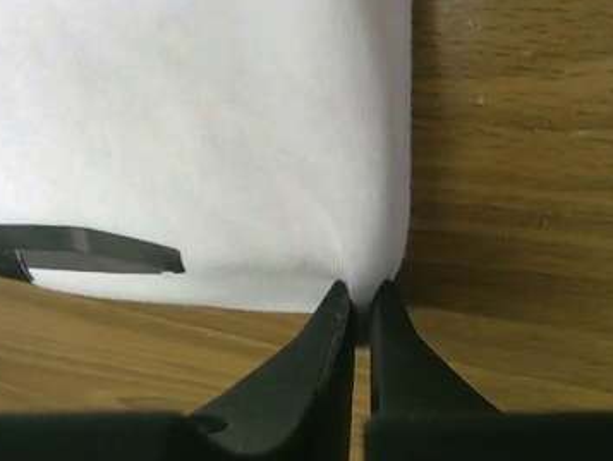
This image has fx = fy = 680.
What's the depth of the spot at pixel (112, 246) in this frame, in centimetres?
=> Maybe 16.9 centimeters.
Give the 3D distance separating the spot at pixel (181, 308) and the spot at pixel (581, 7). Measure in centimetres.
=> Approximately 12.8 centimeters.
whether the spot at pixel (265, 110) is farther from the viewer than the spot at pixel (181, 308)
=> no
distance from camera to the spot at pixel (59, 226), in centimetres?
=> It's about 17.2 centimeters away.
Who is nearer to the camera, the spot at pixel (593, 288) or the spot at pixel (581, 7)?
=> I'd say the spot at pixel (581, 7).
